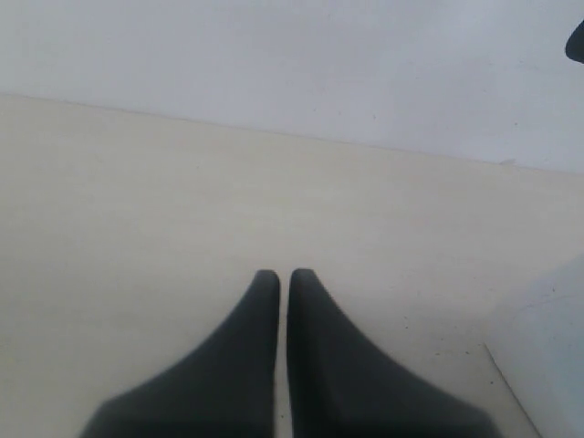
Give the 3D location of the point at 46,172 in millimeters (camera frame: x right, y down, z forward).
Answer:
(-268, -28, 499)

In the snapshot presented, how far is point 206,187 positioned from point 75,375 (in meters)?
0.261

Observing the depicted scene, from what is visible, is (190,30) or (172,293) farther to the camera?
(190,30)

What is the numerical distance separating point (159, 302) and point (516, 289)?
0.337 metres

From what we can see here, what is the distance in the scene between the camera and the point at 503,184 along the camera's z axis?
0.644 meters

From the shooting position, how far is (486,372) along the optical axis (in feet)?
1.160

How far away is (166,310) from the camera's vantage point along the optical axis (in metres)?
0.360

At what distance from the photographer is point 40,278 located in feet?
1.207

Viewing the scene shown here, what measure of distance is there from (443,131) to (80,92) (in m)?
0.520

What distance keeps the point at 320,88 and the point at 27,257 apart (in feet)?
1.357

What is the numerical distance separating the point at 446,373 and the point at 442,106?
1.342 feet

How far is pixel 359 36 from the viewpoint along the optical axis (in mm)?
589

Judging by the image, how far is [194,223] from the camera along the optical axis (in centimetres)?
46.2

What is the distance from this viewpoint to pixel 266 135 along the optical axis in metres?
0.670

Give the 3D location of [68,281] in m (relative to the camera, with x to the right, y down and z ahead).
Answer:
(-0.181, 0.068, 0.370)

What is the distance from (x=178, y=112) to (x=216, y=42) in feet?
0.389

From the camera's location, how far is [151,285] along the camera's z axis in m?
0.380

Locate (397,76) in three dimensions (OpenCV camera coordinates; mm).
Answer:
(147, -168, 619)

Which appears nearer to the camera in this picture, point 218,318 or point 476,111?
point 218,318

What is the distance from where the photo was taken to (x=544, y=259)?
497mm
